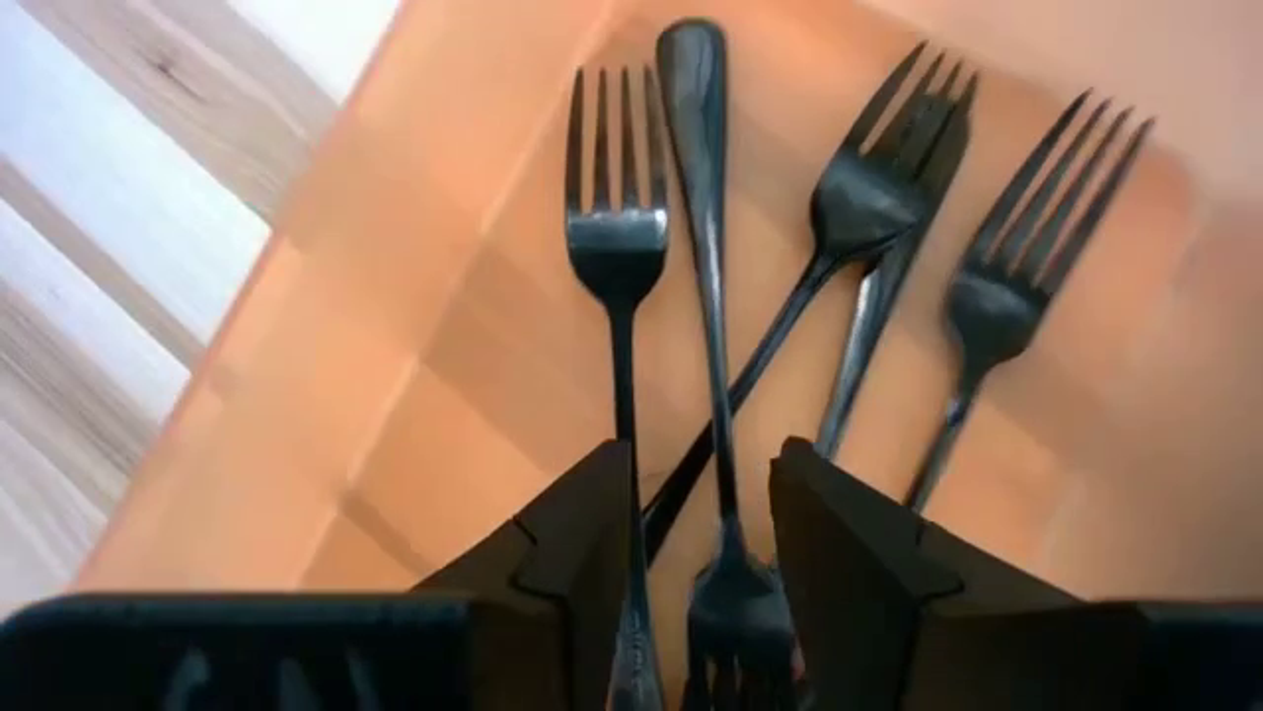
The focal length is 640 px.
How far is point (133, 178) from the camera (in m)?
0.181
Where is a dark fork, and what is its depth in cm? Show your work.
Location: (1019, 259)
Endpoints: (958, 272), (1040, 319)
Apparent size = sqrt((1040 - 958)^2 + (319 - 272)^2) = 95 px
Real size: about 2.4 cm
Depth = focal length * real size / apparent size = 640 * 2.4 / 95 = 16.2 cm
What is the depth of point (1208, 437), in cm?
16.9
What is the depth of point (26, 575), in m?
0.169
